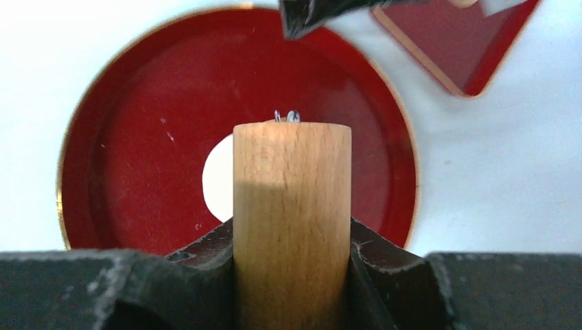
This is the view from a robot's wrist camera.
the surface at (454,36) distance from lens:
12.7 inches.
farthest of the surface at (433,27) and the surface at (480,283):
The surface at (433,27).
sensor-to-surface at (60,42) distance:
9.0 inches.
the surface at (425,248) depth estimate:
12.7 inches.
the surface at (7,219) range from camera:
8.8 inches.
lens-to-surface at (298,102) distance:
10.9 inches.
